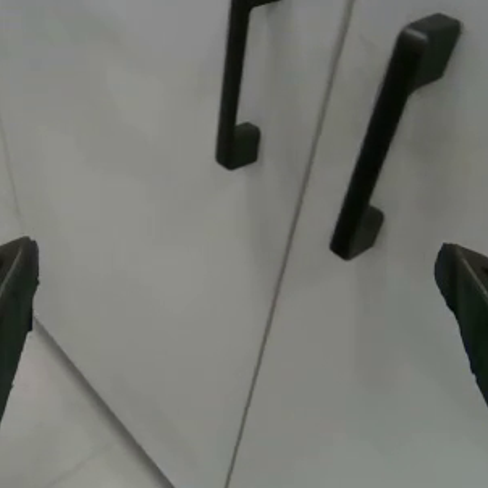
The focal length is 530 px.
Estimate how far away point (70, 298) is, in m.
0.592
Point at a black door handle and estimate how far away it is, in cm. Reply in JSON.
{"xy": [427, 37], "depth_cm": 17.3}
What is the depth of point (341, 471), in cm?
33.2
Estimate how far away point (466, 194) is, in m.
0.199
